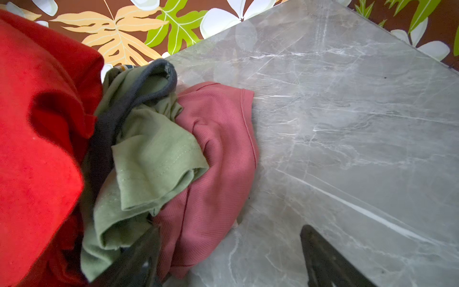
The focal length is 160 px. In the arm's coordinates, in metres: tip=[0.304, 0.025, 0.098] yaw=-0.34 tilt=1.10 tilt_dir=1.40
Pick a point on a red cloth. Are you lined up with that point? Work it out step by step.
Red cloth: at (196, 218)
Where the gripper would land if lowered straight down: (255, 246)
Gap right in the image ≈ -0.047 m
Gap up in the image ≈ 0.021 m
Image right, in the arm's axes = (cos(yaw), sin(yaw)) = (cos(-0.34), sin(-0.34)) = (0.943, -0.333)
Image up, in the arm's axes = (-sin(yaw), cos(yaw)) = (0.333, 0.943)
Move = gap right × image right + gap up × image up = -0.047 × (0.943, -0.333) + 0.021 × (0.333, 0.943) = (-0.037, 0.035) m
Goal = tip + move = (0.304, 0.025) + (-0.037, 0.035) = (0.267, 0.060) m
Distance to move = √((-0.037)² + 0.035²) = 0.051 m
Lined up (within 0.02 m)? 0.051 ≥ 0.02, so no
